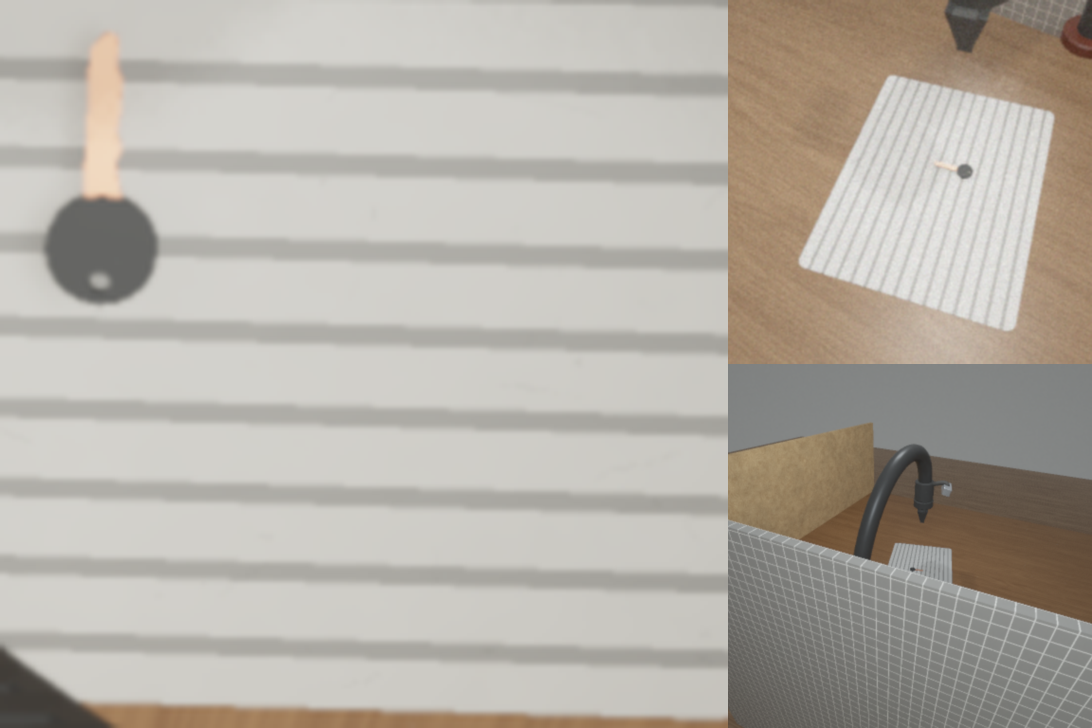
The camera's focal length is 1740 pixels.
* **camera depth of the key near (x=101, y=207):** 13 inches
* **estimated depth of the spot at pixel (x=671, y=365):** 14 inches
* **distance from camera to the spot at pixel (x=440, y=610):** 15 inches
* **distance from camera to the spot at pixel (x=275, y=662):** 15 inches
* **the spot at pixel (x=65, y=184) / the spot at pixel (x=671, y=365) distance:** 5 inches
